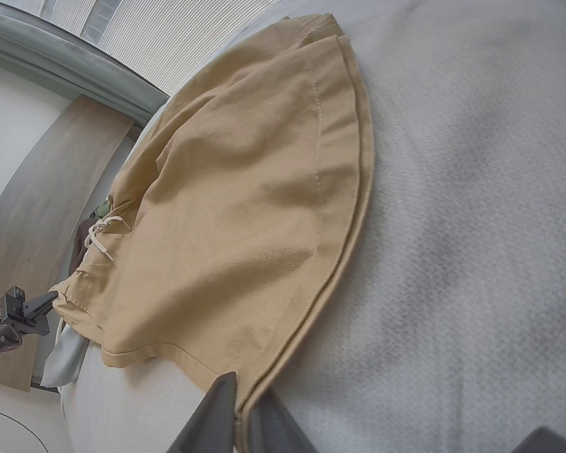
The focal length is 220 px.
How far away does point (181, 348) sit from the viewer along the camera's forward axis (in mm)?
102

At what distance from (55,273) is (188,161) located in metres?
0.949

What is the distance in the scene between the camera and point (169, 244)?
14.7 centimetres

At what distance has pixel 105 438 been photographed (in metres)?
0.104

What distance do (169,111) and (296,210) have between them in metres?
0.254

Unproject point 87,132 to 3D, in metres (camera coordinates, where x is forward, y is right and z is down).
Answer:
(0.853, -1.005, -0.559)

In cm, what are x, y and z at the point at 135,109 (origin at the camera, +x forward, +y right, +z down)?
(103.4, -81.8, -72.6)

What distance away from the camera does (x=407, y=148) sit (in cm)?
8.0

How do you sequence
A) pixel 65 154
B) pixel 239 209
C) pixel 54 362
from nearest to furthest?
pixel 239 209 < pixel 54 362 < pixel 65 154

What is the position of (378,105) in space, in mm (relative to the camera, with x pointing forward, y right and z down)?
(97, 46, -57)

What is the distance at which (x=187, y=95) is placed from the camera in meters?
0.242

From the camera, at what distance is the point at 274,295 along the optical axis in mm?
88

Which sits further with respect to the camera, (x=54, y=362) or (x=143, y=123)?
(x=143, y=123)

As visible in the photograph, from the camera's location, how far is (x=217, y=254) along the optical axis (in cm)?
10.6

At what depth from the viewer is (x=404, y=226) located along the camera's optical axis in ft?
0.219

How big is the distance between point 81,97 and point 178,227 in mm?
1498

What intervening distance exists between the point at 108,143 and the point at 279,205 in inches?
52.60

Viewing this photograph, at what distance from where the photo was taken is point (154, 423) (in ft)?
0.283

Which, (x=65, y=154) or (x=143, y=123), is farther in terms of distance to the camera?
(x=143, y=123)

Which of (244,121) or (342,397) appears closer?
(342,397)

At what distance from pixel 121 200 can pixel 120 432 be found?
27.5 centimetres

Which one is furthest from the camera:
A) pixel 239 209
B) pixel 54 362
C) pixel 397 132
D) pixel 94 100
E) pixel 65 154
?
pixel 94 100

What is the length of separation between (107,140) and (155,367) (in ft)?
4.360
